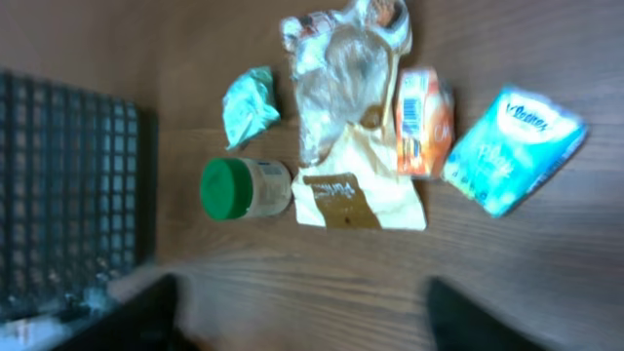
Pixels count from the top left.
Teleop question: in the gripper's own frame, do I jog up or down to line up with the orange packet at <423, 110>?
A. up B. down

A.

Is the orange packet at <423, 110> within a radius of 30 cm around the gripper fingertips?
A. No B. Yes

B.

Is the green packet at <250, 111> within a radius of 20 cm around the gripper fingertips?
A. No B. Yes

A.

